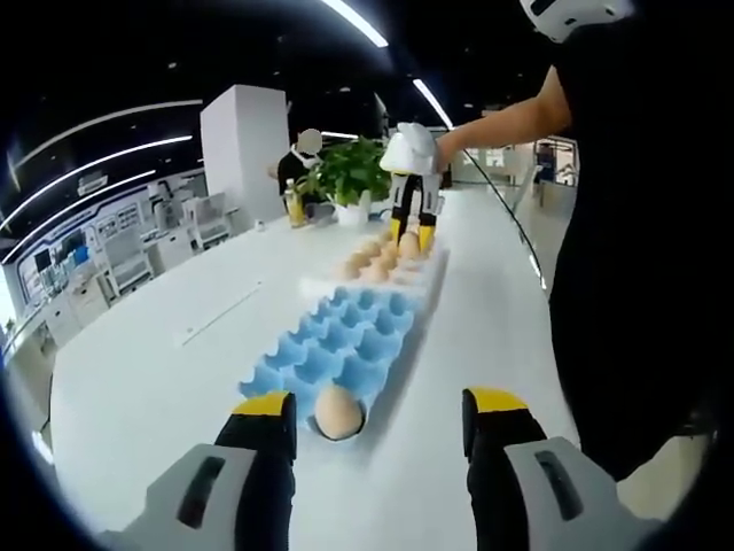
The z-distance from the camera to pixel <274, 129> is 2.867 meters.
As the crow flies, pixel <283, 235> to pixel <404, 349> is 0.765 meters.
The vector from pixel <383, 295> to pixel <405, 280> has a length of 0.057 meters.
Of pixel <268, 417> and pixel <383, 295>, the shallower in depth is pixel <268, 417>.
From the viewpoint of this photo, pixel <243, 187> is 2.661 meters away.
Pixel <274, 129> and pixel <268, 417> are 3.862 meters apart.
The camera is separated from pixel <404, 349> by 0.301 meters.
The z-distance from the camera to pixel <283, 235> is 0.902 meters.
